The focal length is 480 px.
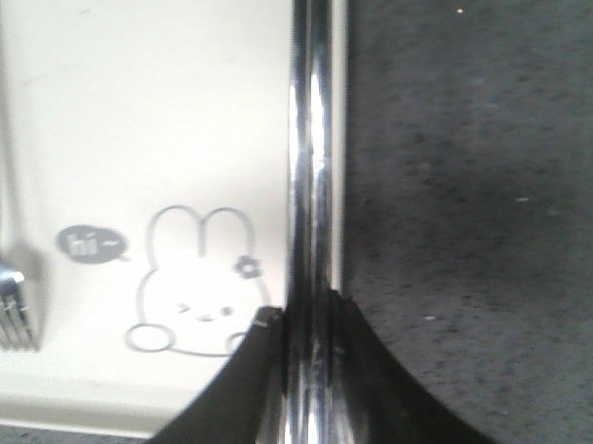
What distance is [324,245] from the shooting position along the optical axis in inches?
4.76

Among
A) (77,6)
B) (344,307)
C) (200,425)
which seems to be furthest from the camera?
(77,6)

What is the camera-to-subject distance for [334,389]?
10.7cm

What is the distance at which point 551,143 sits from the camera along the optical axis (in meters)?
0.215

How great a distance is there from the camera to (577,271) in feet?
0.725

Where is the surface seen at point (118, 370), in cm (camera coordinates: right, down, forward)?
(-8.3, 6.9, 23.0)

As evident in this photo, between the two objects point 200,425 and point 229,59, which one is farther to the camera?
point 229,59

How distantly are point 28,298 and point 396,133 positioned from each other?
0.607ft

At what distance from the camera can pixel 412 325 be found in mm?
226

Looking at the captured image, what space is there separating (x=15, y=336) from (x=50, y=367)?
0.021 meters

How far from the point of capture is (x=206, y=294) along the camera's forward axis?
22.5 centimetres

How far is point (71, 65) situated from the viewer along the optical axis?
0.703 ft

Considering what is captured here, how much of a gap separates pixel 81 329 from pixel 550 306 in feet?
0.711

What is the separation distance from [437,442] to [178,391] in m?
0.190

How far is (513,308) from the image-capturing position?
8.80 inches

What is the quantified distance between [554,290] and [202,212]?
0.165 metres

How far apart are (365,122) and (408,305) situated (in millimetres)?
87

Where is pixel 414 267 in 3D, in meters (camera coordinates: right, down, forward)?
(0.054, 0.021, 0.222)

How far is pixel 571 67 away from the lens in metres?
0.211

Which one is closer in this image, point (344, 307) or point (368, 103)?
point (344, 307)

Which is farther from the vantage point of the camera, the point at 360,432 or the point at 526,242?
the point at 526,242

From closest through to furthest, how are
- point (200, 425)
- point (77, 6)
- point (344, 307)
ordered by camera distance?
point (200, 425) → point (344, 307) → point (77, 6)

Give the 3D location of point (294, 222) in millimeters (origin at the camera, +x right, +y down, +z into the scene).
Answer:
(-1, 0, 125)
